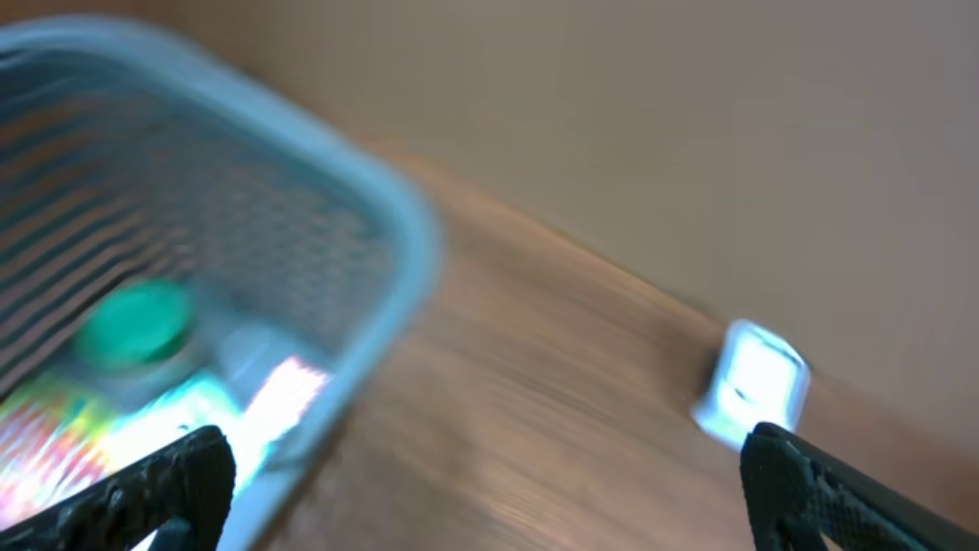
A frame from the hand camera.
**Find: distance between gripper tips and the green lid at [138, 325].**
39.9 cm

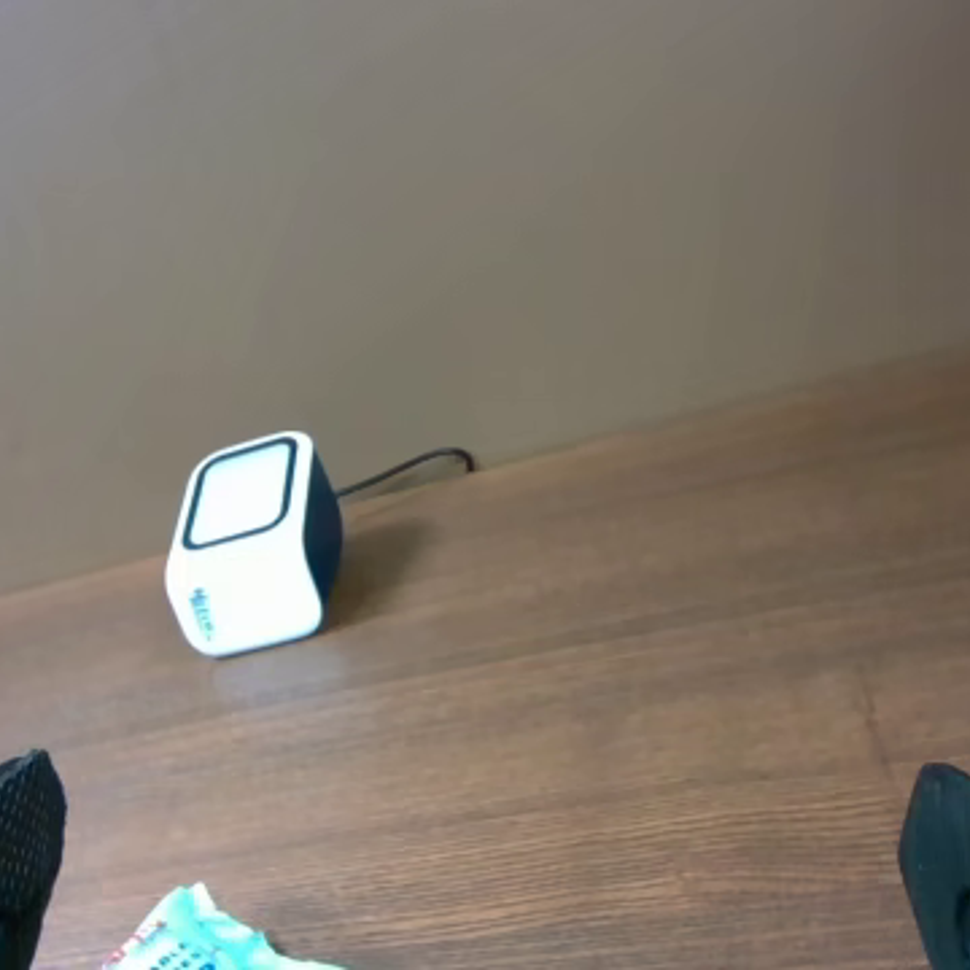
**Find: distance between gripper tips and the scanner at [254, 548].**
42.5 cm

